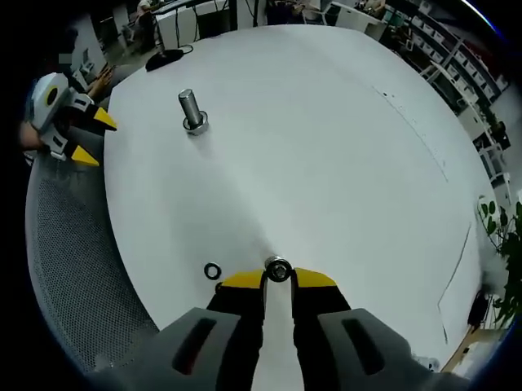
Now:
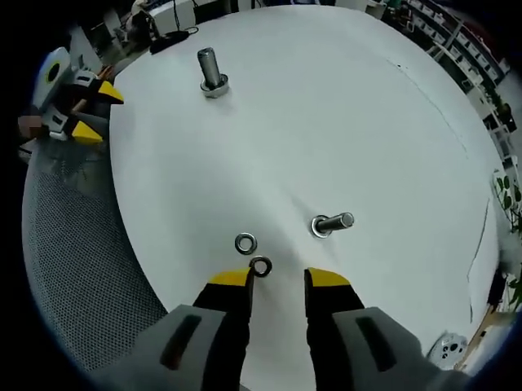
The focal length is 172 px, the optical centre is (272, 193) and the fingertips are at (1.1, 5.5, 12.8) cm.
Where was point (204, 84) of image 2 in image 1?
[186, 121]
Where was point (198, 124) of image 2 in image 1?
[180, 161]
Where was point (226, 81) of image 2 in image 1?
[206, 120]
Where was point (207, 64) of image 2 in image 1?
[188, 106]
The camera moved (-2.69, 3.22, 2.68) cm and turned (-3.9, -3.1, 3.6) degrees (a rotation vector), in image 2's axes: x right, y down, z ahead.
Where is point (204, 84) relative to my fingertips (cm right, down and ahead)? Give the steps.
In image 1: (186, 121)
Lens distortion: too large to triangulate
Depth by eye ≈ 17.4 cm
Right of the camera ≈ -8.7 cm
Down from the camera ≈ -14.0 cm
Offset = (right, down, depth) - fingertips = (-8.7, -14.0, 17.4) - (1.1, 5.5, 12.8) = (-9.8, -19.5, 4.6) cm
Would the fingertips close on that exact spot? no
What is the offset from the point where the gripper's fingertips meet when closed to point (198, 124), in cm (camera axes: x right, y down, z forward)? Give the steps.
In image 1: (180, 161)
Lens distortion: too large to triangulate
Depth by eye ≈ 17.8 cm
Right of the camera ≈ -8.7 cm
Down from the camera ≈ -8.3 cm
Offset = (right, down, depth) - fingertips = (-8.7, -8.3, 17.8) - (1.1, 5.5, 12.8) = (-9.8, -13.8, 5.0) cm
Would the fingertips close on that exact spot? no
